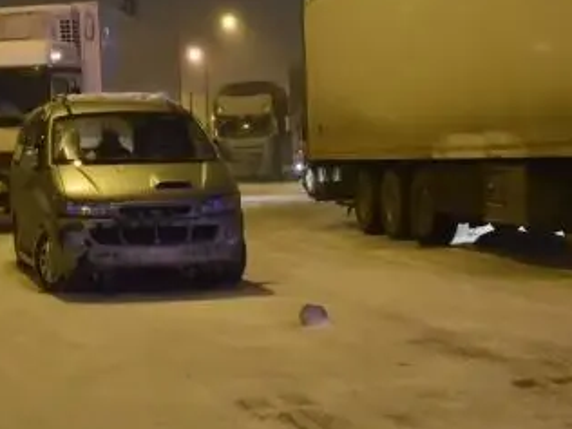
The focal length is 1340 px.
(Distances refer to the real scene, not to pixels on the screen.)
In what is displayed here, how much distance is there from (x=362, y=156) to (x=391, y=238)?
4.81 feet

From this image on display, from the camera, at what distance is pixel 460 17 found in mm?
16816

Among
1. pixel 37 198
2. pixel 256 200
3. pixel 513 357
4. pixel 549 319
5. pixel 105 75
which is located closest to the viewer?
pixel 513 357

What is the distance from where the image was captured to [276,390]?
7.98 m

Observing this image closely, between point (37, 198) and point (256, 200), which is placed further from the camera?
point (256, 200)

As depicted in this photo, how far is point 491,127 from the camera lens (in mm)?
15982

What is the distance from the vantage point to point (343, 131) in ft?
70.7

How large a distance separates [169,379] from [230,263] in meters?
4.68

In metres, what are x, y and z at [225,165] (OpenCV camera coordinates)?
(-0.62, -0.50, 13.58)

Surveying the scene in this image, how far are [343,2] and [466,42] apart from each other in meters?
5.09

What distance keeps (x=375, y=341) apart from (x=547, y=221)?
232 inches

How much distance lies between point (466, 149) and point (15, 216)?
18.6 feet

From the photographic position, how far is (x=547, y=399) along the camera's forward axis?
25.1 ft

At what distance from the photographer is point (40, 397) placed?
7.83 m

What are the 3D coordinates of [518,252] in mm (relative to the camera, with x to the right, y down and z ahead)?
(2989, 485, 17420)

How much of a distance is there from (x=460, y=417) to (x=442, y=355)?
1940 millimetres

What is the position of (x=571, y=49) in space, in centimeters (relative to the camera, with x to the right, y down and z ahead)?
(291, -168, 1376)

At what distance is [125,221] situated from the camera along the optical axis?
12467 mm

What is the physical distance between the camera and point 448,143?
17.4 metres

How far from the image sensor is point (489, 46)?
15945 millimetres

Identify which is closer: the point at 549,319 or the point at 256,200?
the point at 549,319

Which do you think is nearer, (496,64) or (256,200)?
(496,64)

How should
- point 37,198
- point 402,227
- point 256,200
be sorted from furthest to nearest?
point 256,200 → point 402,227 → point 37,198
